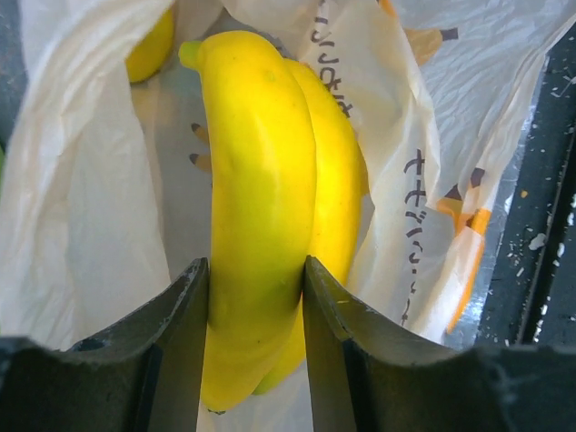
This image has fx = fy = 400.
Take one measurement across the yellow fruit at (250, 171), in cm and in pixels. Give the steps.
Actual span ≈ 12.6 cm
Endpoints: (242, 31), (264, 375)
Span in the image = √((264 − 242)² + (375 − 31)²) = 345 px
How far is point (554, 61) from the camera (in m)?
0.249
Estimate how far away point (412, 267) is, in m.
0.179
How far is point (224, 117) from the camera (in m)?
0.121
